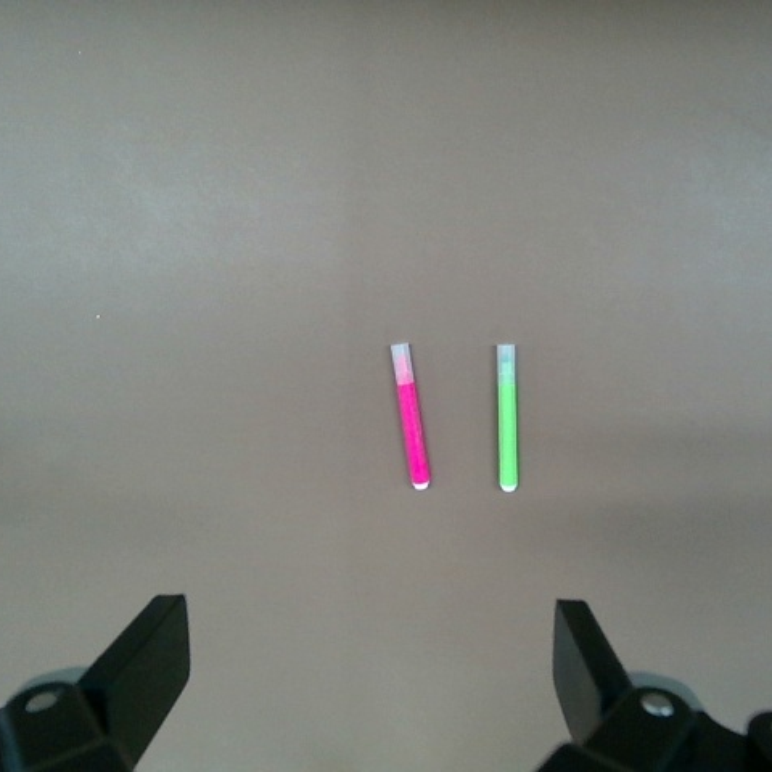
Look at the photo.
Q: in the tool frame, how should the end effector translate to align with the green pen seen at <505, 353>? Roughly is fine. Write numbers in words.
nine centimetres to the right; five centimetres up
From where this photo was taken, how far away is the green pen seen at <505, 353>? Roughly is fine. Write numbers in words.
fifty-four centimetres
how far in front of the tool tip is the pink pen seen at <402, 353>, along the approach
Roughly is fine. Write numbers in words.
thirty-nine centimetres
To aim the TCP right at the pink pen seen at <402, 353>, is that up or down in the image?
up
